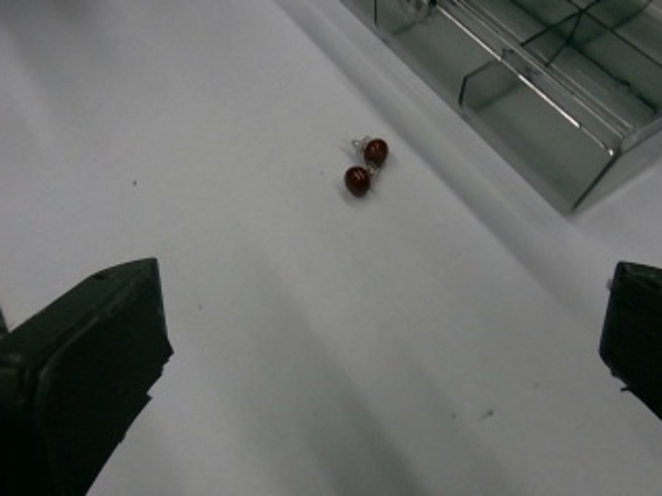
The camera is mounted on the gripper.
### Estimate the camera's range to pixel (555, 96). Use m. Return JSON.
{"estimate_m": 0.189}

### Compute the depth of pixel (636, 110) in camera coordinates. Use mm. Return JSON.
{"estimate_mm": 182}

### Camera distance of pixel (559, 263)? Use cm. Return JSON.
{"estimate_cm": 15.9}

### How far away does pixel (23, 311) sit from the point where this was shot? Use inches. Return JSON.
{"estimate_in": 6.6}

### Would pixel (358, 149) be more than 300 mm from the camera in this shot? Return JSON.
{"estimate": false}

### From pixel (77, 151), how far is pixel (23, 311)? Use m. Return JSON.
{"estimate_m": 0.072}

